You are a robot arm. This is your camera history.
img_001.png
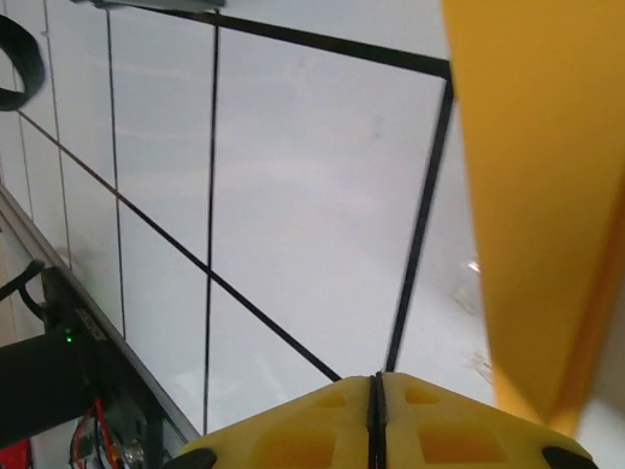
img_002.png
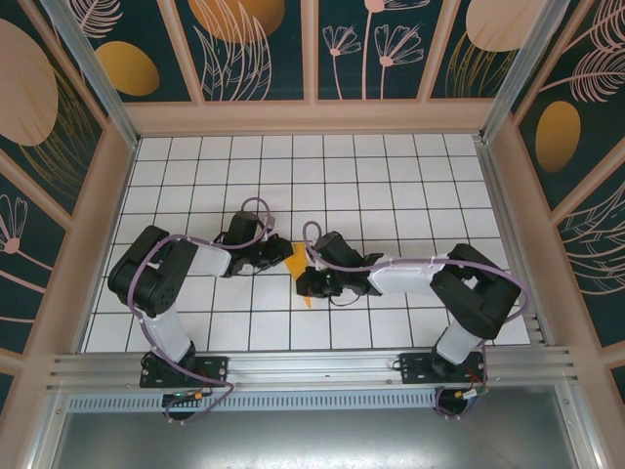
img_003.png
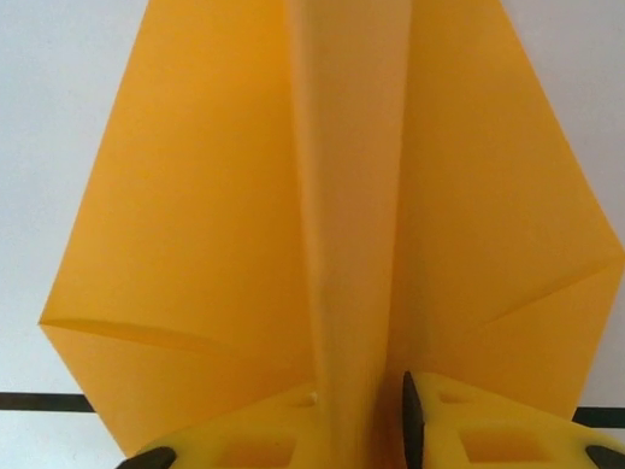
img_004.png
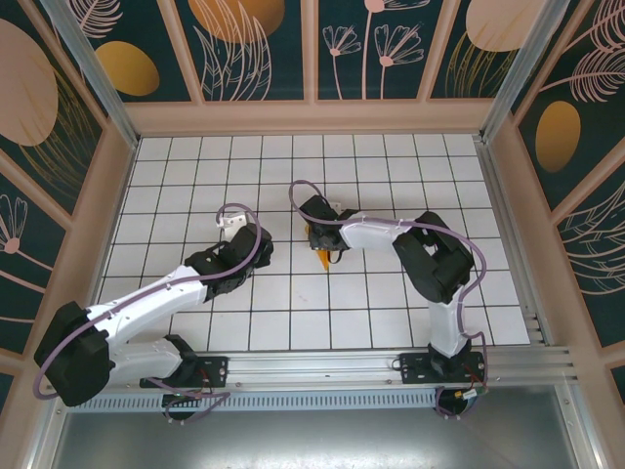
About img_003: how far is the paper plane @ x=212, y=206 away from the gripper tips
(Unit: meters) 0.050 metres
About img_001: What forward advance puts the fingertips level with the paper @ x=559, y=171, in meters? 0.018 metres
